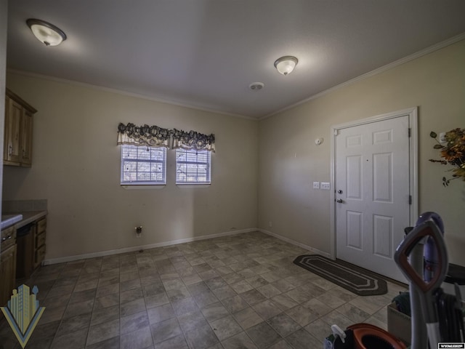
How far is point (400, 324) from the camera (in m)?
1.341
